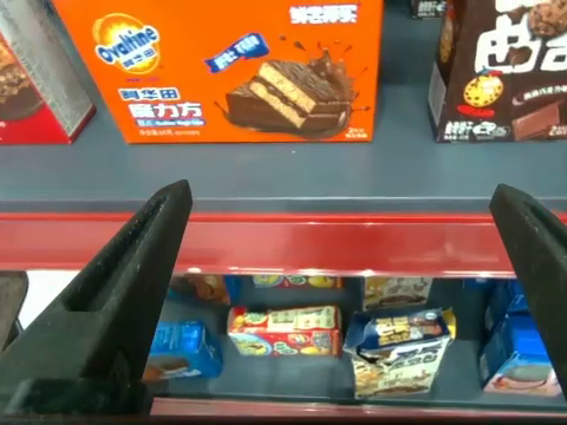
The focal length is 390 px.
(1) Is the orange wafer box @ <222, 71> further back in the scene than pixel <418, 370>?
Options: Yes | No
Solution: No
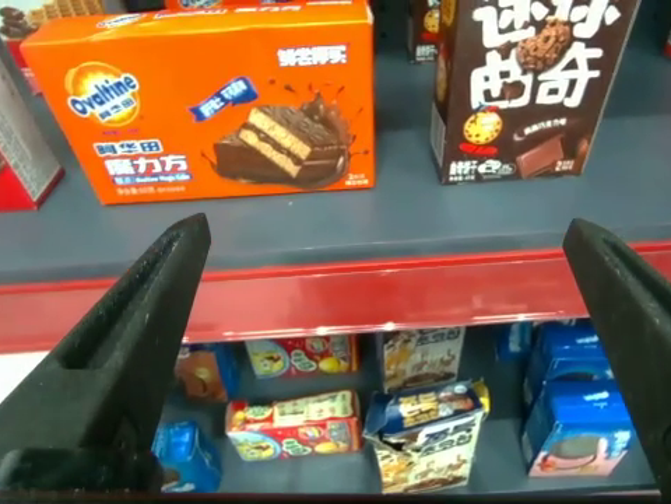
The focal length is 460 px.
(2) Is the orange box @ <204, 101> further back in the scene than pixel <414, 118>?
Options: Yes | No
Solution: No
